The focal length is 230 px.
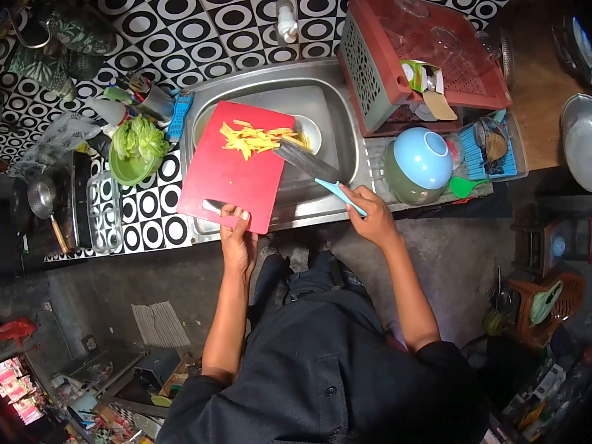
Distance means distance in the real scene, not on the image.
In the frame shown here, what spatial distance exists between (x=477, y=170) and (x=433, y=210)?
214 millimetres

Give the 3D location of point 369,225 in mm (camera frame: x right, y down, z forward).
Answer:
(141, 7, 419)

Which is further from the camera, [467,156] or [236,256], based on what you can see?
[467,156]

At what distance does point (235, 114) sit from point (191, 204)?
225 millimetres

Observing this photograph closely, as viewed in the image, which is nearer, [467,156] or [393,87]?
[393,87]

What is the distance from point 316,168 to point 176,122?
472 mm

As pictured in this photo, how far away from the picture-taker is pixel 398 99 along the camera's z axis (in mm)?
337

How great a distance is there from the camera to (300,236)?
55.71 inches

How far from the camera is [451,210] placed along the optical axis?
2.179 feet

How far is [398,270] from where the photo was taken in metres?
0.406

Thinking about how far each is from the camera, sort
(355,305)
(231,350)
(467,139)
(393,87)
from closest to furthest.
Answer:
1. (393,87)
2. (231,350)
3. (355,305)
4. (467,139)

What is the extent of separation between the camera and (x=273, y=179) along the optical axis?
17.25 inches

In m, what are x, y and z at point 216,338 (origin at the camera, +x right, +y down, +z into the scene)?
(-0.149, 0.223, 0.373)

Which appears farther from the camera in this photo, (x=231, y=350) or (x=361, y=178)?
(x=361, y=178)

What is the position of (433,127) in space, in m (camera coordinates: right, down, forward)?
(0.441, -0.293, 0.579)

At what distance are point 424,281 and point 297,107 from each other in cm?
153.8

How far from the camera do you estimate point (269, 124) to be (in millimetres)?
463

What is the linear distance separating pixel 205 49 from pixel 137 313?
1959 mm

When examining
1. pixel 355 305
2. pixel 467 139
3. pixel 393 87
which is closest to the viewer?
pixel 393 87

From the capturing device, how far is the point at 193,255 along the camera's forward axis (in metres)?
1.448

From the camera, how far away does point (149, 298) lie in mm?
1463

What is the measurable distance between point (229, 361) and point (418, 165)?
0.618 meters

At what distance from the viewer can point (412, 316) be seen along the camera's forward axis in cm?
38.2
